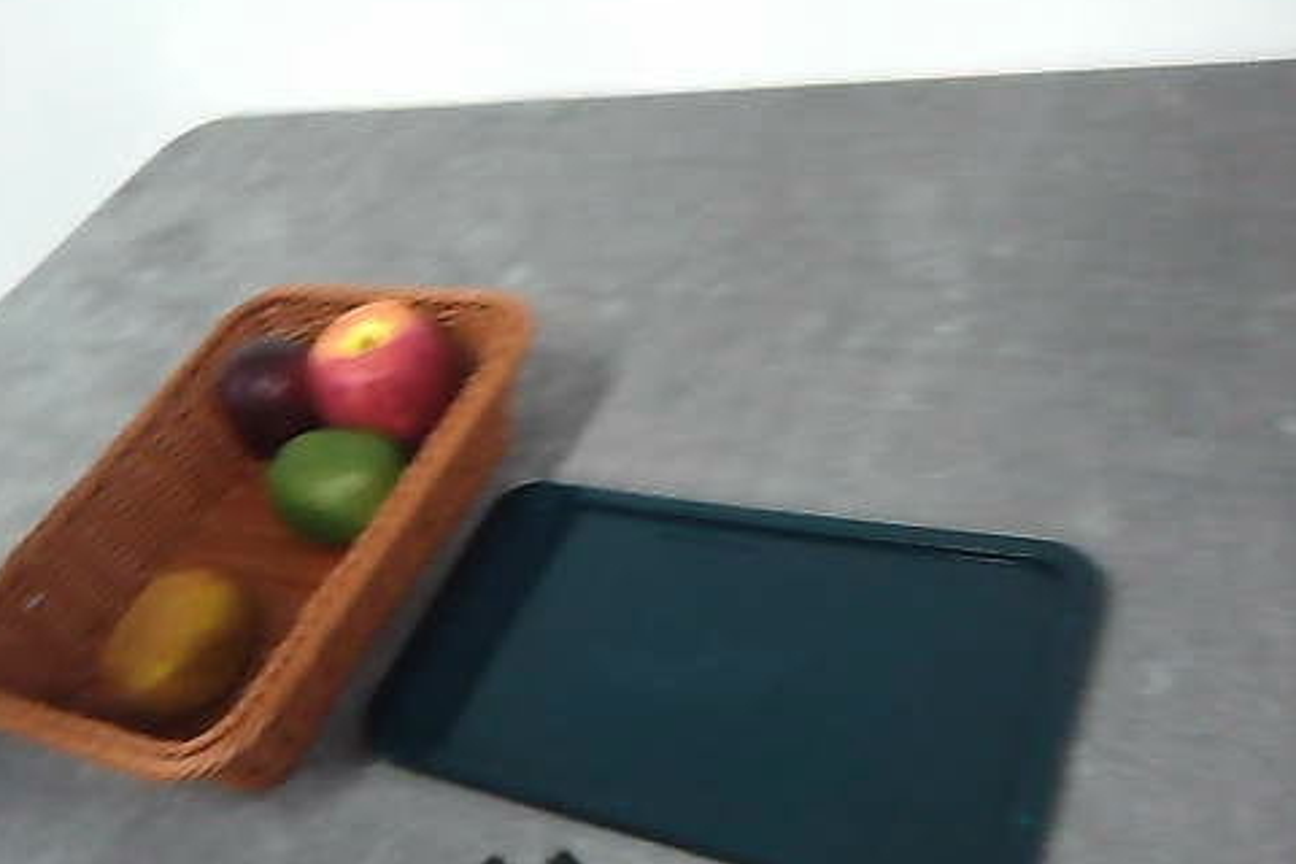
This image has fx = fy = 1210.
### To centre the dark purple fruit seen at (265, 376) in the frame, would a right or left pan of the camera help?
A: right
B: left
B

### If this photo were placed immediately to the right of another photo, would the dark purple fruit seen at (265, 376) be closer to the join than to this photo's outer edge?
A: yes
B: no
A

